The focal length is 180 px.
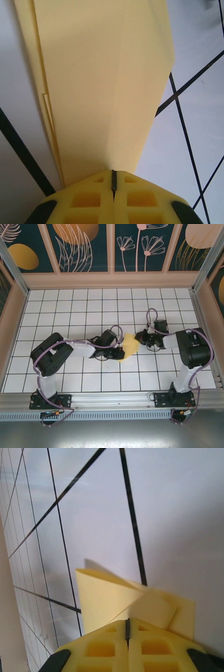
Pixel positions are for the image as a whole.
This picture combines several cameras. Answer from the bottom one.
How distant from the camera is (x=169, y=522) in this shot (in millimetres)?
70

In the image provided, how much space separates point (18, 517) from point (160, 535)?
36.4cm

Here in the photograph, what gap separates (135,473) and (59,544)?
123 mm

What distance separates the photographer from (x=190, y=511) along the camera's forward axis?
6.2cm

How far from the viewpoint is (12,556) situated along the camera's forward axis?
0.566 meters

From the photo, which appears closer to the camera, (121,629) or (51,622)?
(121,629)

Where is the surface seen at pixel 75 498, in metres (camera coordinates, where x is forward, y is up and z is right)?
(0.137, 0.045, -0.027)

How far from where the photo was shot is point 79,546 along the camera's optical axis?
0.143 m

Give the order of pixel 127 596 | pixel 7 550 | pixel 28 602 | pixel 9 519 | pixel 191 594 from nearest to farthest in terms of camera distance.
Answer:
pixel 191 594, pixel 127 596, pixel 28 602, pixel 9 519, pixel 7 550

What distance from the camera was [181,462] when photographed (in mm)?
62

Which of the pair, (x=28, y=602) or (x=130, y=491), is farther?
(x=28, y=602)

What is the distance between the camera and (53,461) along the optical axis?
0.163 meters

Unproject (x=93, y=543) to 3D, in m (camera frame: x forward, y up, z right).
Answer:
(0.123, 0.011, -0.012)

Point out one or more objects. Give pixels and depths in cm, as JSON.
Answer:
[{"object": "paper", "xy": [101, 597], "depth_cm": 11.6}]

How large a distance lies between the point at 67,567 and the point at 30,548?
17.1 cm

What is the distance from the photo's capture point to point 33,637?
0.452 m

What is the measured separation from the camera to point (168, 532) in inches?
2.78
